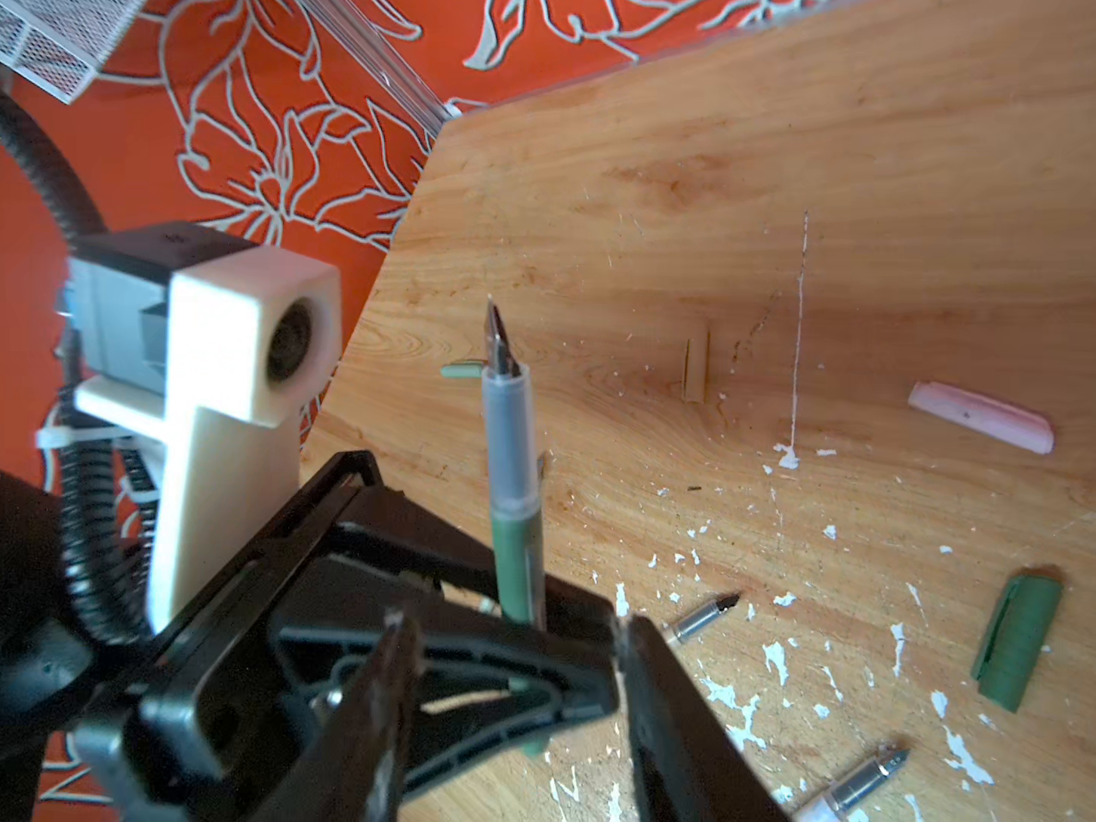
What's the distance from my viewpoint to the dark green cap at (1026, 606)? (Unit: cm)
I'd say 22.7 cm.

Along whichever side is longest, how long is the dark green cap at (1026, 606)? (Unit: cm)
I'd guess 5.6 cm.

